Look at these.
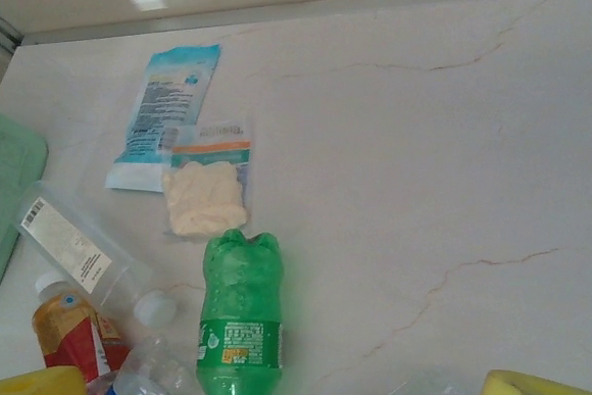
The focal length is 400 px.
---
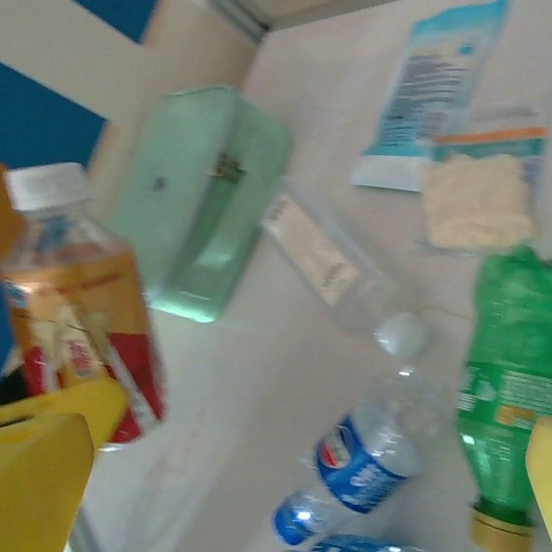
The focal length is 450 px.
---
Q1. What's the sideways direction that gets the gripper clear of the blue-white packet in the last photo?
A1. left

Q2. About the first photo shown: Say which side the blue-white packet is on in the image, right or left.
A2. left

